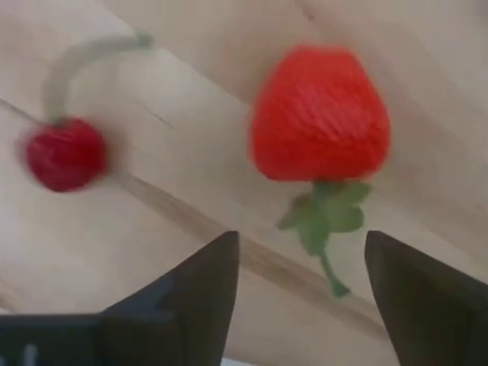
Operator: How much should the hand move in the plane perpendicular to the gripper's axis to point right at the small red cherry at (65, 155)?
Options: right by 80 millimetres, then down by 27 millimetres | left by 80 millimetres, then down by 27 millimetres | right by 80 millimetres, then up by 27 millimetres | left by 80 millimetres, then up by 27 millimetres
Robot: left by 80 millimetres, then up by 27 millimetres
Operator: How much should the hand move in the plane perpendicular to the gripper's axis to point right at the red strawberry at (321, 114)?
Options: right by 1 millimetre, then down by 43 millimetres | right by 1 millimetre, then up by 43 millimetres
Robot: right by 1 millimetre, then up by 43 millimetres
Operator: How far ahead of your fingertips is the small red cherry at (65, 155), counting only the way the gripper faces in mm? Roughly is fine.
Robot: 8 millimetres
